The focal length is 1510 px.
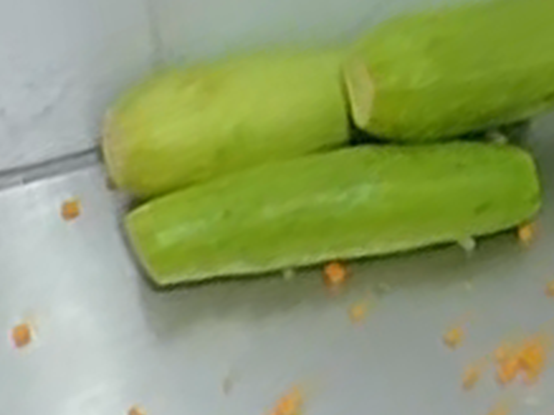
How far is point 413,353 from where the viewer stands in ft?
2.513

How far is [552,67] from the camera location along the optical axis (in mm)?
819

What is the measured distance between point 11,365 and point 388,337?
7.49 inches

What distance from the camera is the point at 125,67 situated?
2.698 ft

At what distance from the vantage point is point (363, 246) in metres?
0.786

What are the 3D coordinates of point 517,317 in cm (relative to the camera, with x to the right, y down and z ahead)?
(12.4, 5.7, 77.8)

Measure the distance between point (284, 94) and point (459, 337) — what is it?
0.512 feet

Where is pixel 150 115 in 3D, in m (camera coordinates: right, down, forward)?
(-0.065, -0.048, 0.779)

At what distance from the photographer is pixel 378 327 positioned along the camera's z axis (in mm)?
777

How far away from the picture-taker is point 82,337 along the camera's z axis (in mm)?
774

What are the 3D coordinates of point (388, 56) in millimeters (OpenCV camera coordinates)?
(57, -78, 774)

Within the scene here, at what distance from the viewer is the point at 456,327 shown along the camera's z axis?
30.42 inches

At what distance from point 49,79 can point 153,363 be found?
167 mm

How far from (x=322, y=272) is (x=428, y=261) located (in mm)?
58

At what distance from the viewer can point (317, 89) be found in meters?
0.800

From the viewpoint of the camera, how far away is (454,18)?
2.570ft

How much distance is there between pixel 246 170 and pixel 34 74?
0.127 metres

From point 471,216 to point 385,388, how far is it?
10.2 cm
